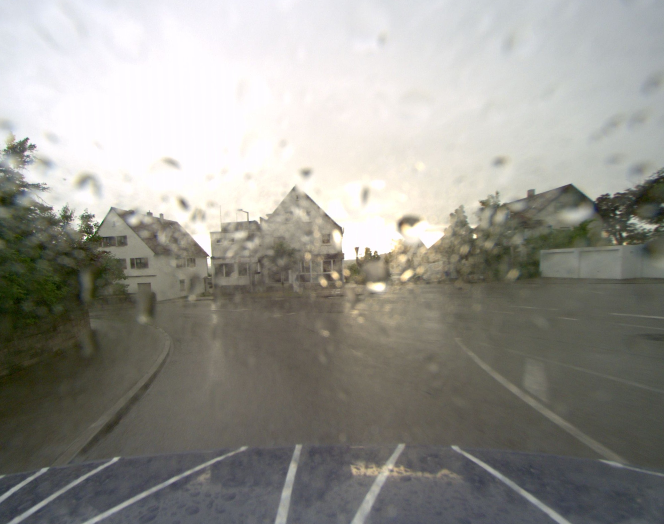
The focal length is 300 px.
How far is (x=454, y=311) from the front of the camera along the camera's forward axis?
40.7 feet

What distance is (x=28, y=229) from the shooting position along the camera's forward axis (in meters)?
6.89

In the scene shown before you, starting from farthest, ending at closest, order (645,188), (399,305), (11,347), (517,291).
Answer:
(645,188) → (517,291) → (399,305) → (11,347)

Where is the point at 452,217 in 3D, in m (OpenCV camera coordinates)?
(12.04, -4.40, 33.44)

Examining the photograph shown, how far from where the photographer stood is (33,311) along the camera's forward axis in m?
6.52

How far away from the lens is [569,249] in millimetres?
29005

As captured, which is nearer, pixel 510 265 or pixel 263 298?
pixel 263 298

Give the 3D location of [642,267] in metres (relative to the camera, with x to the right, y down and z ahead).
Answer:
(23.27, 0.59, 26.01)

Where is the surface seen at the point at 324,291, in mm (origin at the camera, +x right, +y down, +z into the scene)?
(-892, 2633, 26460)

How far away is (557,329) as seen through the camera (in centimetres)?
815

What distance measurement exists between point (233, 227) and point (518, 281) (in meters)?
29.1

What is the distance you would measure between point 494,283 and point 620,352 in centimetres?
2486

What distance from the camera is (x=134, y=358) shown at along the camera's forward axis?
7.10m

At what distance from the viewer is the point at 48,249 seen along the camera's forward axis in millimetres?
9118

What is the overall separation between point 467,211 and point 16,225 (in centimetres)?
3407

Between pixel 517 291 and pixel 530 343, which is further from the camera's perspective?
pixel 517 291

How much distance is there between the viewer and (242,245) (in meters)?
33.2

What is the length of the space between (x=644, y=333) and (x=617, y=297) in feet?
32.1

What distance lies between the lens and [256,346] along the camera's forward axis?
8024mm

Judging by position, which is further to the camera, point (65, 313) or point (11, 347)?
point (65, 313)

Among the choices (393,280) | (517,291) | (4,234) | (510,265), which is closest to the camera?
(4,234)

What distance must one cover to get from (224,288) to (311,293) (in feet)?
42.4

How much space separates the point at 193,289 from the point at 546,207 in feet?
150
